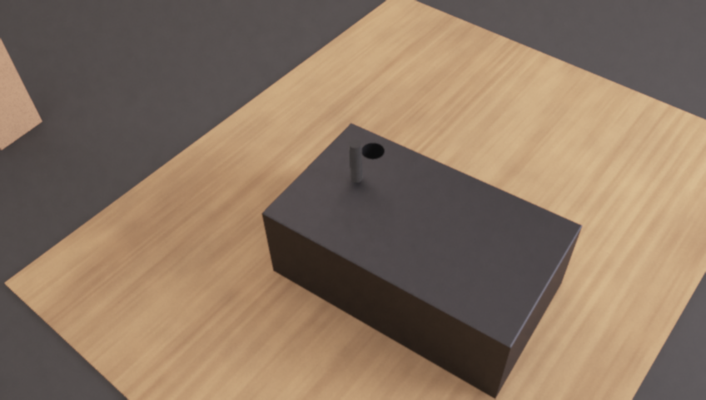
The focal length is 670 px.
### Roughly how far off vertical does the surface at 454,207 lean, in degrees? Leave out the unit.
90

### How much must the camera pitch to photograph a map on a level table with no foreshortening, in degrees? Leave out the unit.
41

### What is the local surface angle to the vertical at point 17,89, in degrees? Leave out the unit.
0

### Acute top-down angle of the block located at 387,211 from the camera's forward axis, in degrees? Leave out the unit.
54

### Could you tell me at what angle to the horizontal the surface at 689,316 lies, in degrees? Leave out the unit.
0

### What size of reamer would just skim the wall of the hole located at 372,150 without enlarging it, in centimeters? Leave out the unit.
1.2

